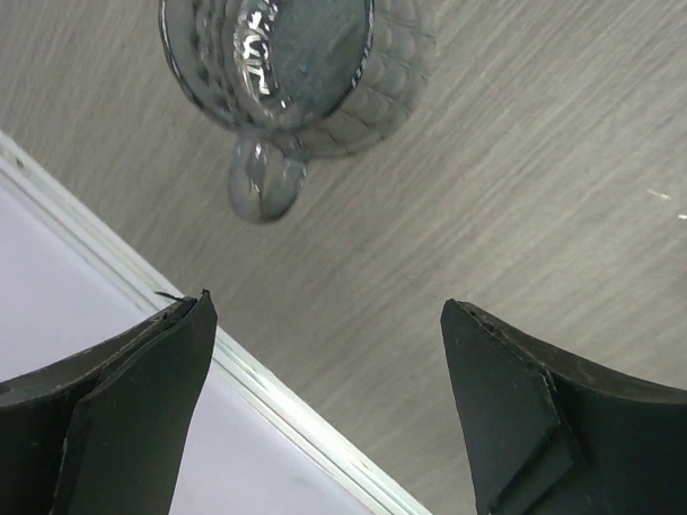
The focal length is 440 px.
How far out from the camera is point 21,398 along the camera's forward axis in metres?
0.07

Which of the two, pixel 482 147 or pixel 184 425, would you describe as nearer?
pixel 184 425

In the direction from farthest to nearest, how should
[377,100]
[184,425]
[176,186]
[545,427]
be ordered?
[176,186]
[377,100]
[184,425]
[545,427]

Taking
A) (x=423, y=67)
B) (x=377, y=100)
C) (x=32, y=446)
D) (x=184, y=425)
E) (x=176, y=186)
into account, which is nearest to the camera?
(x=32, y=446)

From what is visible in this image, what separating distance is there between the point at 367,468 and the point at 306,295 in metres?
0.14

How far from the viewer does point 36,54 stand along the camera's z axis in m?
0.27

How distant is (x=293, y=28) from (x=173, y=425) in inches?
8.07

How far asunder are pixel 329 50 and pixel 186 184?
0.395ft

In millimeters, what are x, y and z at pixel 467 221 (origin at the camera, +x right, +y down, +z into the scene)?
(69, -20, 247)

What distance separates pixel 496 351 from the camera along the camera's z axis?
4.08 inches

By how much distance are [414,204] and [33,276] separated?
28.0 cm

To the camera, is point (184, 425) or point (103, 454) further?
point (184, 425)

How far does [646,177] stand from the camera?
0.22 metres

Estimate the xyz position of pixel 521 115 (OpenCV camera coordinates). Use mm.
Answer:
(90, -72, 223)

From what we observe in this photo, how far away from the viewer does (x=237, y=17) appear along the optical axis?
238mm

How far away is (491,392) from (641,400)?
0.158 ft

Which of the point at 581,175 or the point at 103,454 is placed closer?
the point at 103,454

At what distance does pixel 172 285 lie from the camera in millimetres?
306

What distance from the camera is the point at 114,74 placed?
0.26 m

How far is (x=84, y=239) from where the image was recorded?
323 mm

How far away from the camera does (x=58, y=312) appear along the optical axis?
31.4 centimetres

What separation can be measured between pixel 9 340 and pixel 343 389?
8.60 inches

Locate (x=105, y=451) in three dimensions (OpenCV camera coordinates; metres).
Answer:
(-0.043, 0.035, 0.079)
